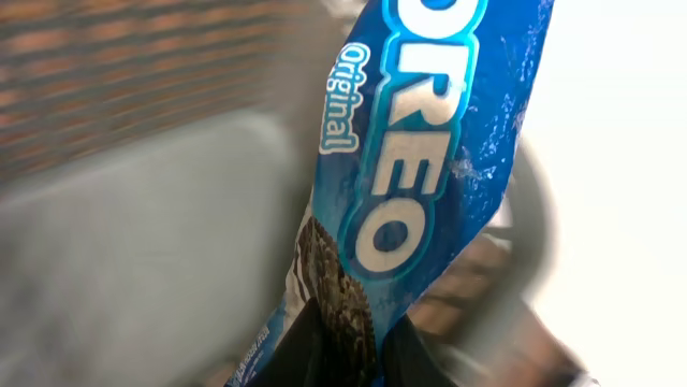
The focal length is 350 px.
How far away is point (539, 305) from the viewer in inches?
23.35

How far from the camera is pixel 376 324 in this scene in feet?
0.240

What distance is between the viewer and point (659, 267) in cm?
43.8

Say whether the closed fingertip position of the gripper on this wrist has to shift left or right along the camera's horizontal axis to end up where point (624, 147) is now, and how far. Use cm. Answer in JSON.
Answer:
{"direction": "right", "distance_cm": 32.7}

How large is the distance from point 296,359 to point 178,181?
1.153ft

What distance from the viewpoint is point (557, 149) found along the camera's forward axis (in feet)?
1.486

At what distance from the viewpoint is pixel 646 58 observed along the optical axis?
0.356m

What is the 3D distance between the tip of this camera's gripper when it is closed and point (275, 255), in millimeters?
311

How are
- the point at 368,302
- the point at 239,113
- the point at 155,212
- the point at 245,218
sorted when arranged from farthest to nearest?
the point at 239,113
the point at 245,218
the point at 155,212
the point at 368,302

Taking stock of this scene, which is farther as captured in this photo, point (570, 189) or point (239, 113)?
point (570, 189)

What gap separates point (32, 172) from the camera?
299 mm

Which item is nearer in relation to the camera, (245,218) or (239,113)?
(245,218)

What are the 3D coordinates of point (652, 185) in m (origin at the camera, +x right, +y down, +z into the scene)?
(0.357, -0.010, 0.403)

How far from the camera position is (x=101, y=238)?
12.59 inches

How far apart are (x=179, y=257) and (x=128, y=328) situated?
0.074 metres

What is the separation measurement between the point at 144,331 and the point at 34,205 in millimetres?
146

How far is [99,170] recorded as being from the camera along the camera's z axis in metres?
0.332

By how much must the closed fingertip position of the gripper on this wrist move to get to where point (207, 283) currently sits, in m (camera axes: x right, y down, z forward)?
(-0.139, 0.057, 0.257)

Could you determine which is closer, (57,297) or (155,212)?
(57,297)

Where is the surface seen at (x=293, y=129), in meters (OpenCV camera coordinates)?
(-0.065, -0.079, 0.432)

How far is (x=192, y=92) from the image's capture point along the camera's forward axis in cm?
34.6

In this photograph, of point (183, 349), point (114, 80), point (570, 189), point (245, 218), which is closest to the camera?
point (114, 80)

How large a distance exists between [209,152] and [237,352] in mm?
215

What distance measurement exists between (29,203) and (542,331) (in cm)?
74.2

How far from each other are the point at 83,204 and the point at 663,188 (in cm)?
61.4

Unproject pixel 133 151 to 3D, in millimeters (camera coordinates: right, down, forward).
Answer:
(-216, -44, 352)

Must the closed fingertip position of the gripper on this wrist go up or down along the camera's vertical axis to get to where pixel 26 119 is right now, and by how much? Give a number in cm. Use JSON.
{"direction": "up", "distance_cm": 9.2}
